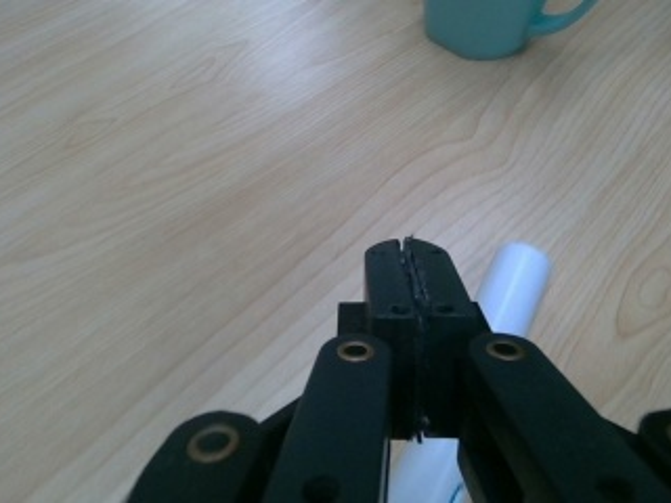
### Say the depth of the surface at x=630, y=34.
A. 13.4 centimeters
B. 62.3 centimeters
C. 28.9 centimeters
C

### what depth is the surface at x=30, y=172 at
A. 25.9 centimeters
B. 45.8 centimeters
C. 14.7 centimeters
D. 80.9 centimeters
A

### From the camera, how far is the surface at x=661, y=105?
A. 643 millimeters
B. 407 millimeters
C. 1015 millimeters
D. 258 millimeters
D

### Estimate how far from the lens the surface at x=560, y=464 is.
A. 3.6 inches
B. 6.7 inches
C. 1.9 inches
C

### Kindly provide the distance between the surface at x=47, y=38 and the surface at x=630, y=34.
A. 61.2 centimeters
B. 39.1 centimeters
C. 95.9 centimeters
B

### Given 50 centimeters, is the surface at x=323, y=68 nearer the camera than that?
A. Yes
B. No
A

